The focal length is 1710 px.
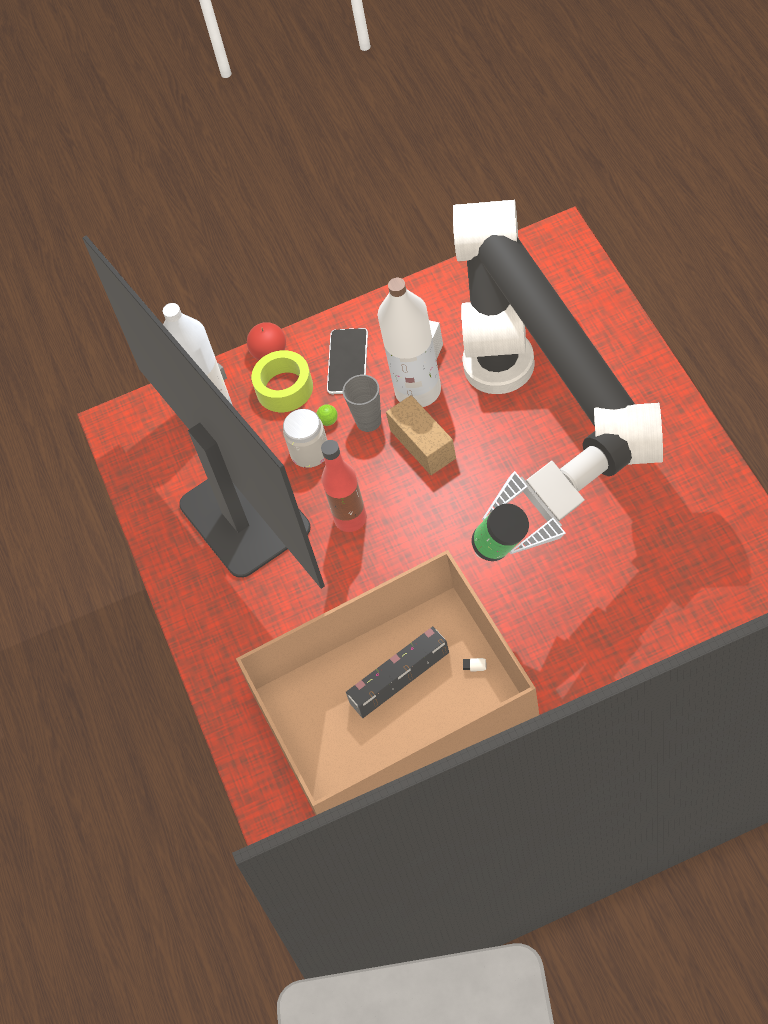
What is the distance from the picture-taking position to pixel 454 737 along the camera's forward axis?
8.978ft

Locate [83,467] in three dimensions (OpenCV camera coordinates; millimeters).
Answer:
(-698, -103, 3984)

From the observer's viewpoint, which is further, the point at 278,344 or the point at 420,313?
the point at 278,344

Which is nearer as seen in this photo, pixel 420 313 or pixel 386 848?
pixel 386 848

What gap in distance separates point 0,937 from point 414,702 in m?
1.10

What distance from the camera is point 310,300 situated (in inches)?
163.51

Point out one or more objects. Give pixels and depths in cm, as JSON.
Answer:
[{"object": "cup", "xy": [363, 401], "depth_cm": 318.9}, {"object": "bottle", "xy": [409, 344], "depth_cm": 304.0}]

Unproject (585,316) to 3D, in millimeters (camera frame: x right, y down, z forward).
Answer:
(384, -372, 3263)

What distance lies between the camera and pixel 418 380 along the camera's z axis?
3.13 metres

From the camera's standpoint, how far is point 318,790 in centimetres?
282.5

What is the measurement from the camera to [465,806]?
2669 mm

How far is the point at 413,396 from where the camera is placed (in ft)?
10.41

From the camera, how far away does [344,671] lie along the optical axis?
9.623 feet

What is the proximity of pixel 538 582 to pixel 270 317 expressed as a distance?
1416mm

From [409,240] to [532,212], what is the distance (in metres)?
0.31

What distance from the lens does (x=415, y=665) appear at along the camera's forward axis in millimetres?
2874

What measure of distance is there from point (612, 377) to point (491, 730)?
634 millimetres

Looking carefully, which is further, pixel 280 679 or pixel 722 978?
pixel 722 978
